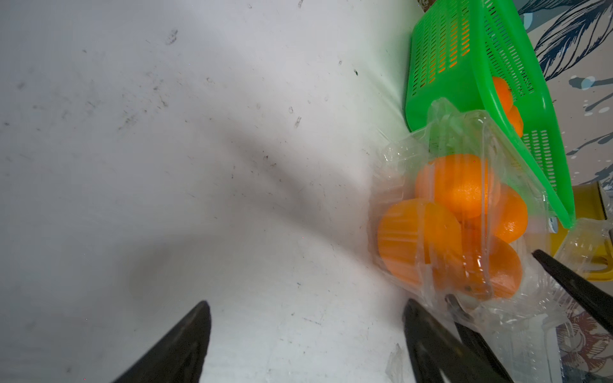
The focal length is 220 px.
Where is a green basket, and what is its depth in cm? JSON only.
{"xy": [471, 44], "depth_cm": 19.4}
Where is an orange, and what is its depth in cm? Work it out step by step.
Location: (418, 230)
Endpoints: (384, 262), (450, 212)
Size in pixels = sqrt((450 - 384)^2 + (262 - 212)^2) = 83 px
True size: about 6.6 cm
Depth = focal length * true size / size in pixels = 220 * 6.6 / 83 = 17.5 cm
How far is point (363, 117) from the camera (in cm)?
23.4
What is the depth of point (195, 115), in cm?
13.7
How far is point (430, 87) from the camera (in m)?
0.245
